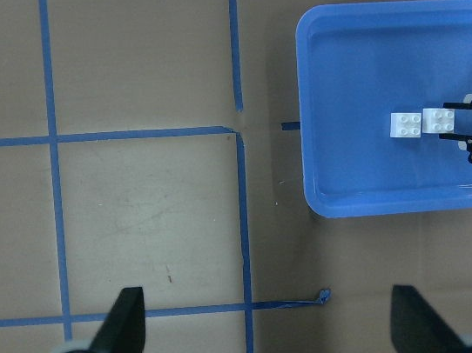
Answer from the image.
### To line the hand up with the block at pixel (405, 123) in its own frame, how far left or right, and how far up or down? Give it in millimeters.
Shift 199 mm right and 46 mm up.

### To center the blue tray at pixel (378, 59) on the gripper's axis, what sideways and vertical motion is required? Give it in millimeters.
You'd move 169 mm right and 128 mm up.

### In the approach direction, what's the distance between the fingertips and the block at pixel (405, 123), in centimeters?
Close to 36.7 cm.

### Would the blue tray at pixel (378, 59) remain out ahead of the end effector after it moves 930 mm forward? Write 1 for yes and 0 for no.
0

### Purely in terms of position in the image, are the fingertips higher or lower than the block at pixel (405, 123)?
The fingertips are lower in the image.

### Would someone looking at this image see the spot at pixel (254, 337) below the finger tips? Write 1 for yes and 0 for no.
1.

